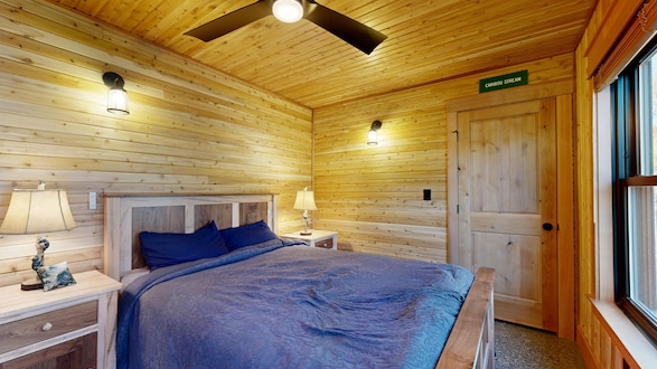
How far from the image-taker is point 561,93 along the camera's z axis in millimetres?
2721

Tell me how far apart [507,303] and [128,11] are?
4068 millimetres

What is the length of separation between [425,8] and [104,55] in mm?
2370

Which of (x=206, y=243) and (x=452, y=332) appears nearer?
(x=452, y=332)

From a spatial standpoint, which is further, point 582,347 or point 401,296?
point 582,347

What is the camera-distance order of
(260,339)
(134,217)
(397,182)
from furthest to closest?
(397,182)
(134,217)
(260,339)

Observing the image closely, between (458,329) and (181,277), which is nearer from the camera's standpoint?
(458,329)

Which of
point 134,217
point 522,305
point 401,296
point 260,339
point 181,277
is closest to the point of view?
point 260,339

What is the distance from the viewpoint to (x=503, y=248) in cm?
299

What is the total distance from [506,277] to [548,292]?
343mm

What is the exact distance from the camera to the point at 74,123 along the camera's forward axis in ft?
6.82

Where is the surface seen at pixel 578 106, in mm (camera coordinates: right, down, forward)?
(2129, -663, 2605)

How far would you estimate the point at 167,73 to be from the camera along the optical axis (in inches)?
104

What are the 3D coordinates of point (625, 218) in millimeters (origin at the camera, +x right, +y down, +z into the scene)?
(1908, 221, 1961)

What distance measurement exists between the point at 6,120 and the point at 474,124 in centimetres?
374

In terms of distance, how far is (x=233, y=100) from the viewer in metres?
3.23

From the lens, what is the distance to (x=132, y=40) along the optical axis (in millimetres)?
2406

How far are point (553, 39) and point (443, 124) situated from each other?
1.14 meters

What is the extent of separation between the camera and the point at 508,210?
298cm

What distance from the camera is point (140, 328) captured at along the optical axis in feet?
5.32

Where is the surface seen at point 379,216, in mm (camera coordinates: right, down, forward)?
(643, 401, 3767)

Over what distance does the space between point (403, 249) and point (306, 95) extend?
2260mm

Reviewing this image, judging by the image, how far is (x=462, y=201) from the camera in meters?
3.19
